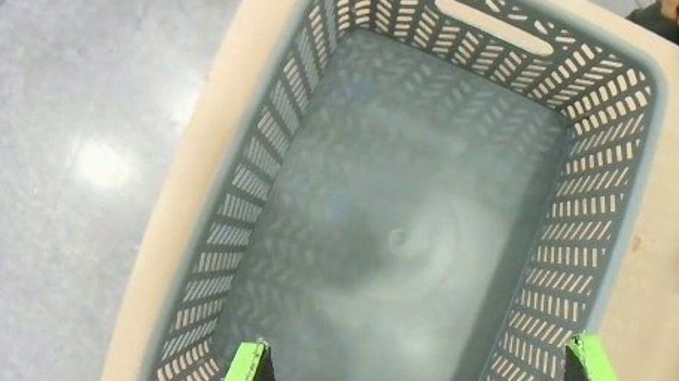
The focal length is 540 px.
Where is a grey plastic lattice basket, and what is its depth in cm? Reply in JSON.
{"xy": [416, 222], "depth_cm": 40.2}
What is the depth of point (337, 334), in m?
0.388
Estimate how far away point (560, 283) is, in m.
0.340
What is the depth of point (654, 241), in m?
0.422
